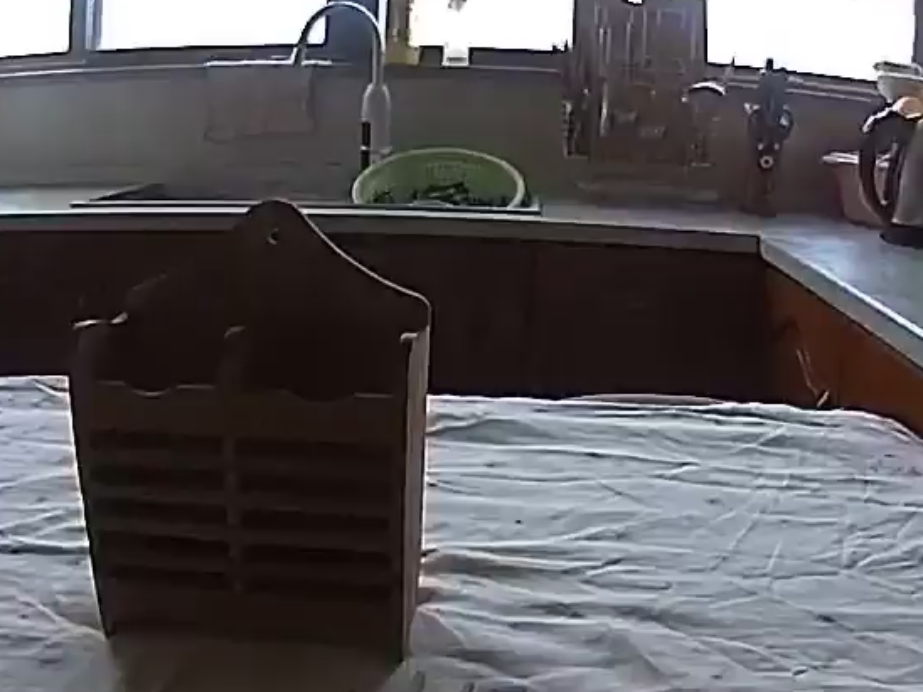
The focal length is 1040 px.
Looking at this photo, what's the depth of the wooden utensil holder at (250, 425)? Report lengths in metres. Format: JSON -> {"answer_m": 0.400}
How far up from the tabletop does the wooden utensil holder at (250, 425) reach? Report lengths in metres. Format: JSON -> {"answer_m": 0.156}
